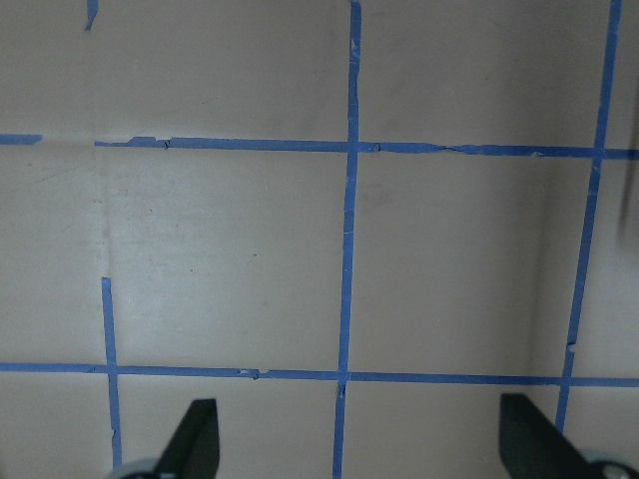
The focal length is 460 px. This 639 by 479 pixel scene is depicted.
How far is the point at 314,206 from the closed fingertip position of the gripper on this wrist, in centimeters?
30.9

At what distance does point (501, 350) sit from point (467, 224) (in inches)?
5.56

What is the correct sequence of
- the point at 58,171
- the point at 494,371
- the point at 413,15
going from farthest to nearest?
the point at 494,371, the point at 58,171, the point at 413,15

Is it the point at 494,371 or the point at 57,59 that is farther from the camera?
the point at 494,371

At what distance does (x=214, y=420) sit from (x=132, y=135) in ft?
1.22

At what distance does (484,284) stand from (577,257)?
9.6 centimetres

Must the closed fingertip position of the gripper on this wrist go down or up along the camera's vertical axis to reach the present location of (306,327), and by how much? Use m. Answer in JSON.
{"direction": "down", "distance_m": 0.035}

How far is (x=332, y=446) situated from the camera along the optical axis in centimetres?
50.5

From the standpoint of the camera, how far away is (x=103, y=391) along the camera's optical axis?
49.4cm

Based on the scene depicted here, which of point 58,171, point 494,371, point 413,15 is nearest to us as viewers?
point 413,15

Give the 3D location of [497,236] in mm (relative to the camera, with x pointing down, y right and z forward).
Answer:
(0, 171, 459)

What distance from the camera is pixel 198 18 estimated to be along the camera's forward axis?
422 millimetres

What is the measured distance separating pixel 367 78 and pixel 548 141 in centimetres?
18.3

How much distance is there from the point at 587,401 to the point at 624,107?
0.31 metres

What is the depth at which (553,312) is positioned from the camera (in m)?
0.47

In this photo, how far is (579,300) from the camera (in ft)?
1.55

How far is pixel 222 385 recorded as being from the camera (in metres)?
0.49

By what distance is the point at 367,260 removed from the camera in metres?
0.47

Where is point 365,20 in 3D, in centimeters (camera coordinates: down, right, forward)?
(-19.7, 3.7, 42.1)

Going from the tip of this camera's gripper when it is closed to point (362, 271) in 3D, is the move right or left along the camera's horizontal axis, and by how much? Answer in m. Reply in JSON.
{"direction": "right", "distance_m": 0.027}

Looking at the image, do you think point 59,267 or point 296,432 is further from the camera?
point 296,432

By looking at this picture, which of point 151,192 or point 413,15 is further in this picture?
point 151,192

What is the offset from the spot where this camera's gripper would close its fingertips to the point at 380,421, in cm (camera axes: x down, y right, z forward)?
(14.0, 4.9, 33.9)

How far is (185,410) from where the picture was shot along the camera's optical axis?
0.50 metres

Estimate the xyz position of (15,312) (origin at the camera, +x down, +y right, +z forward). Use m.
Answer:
(0.080, -0.322, 0.477)

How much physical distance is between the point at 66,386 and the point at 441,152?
0.46 meters

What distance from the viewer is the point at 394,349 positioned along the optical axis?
48.3cm
